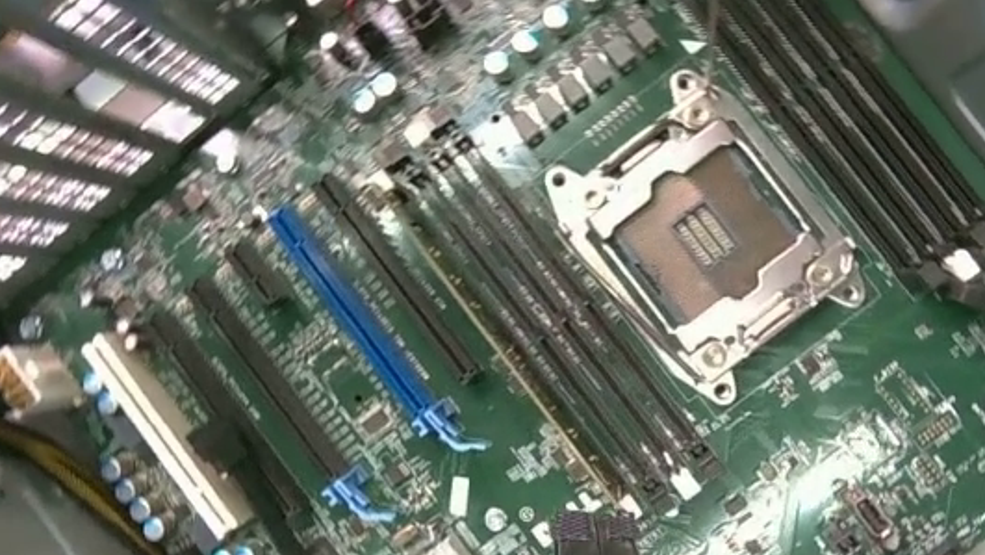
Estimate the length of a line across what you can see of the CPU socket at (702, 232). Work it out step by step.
Physical size ≈ 8.4 cm
Opposite edges: (632, 141), (780, 332)
Apparent size = √((780 - 632)² + (332 - 141)²) = 242 px
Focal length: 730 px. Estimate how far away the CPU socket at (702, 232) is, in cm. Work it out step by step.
Depth = focal length × physical size / apparent size = 730 × 8.4 / 242 = 25.3 cm
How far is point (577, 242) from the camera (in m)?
0.263
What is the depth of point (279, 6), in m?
0.260
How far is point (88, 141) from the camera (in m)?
0.234
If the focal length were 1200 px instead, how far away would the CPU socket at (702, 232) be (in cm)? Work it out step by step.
Depth = focal length × physical size / apparent size = 1200 × 8.4 / 242 = 41.7 cm
